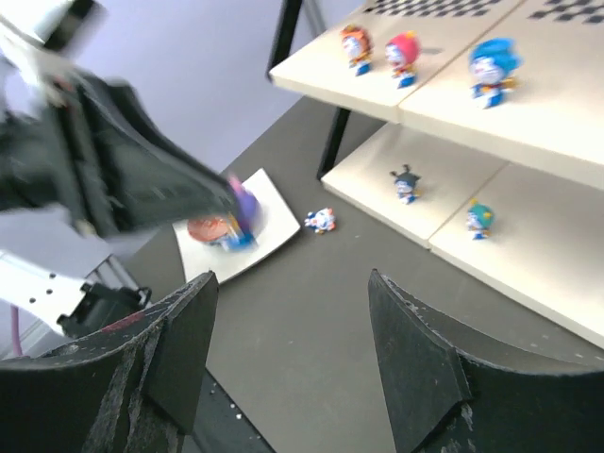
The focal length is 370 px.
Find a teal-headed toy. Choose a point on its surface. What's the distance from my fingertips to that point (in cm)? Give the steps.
Where the fingertips would meet: pixel (292, 279), depth ≈ 14.9 cm
Teal-headed toy: pixel (478, 221), depth ≈ 42.7 cm
Forward = object depth - fingertip depth = 42.7 - 14.9 = 27.8 cm
Right of the fingertips ≈ 20.9 cm
Down from the fingertips ≈ -3.0 cm
Distance = √(forward² + right² + down²) = √(27.8² + 20.9² + (-3.0)²) = 34.9 cm
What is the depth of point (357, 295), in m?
0.50
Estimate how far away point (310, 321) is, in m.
0.50
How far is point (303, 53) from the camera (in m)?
0.49
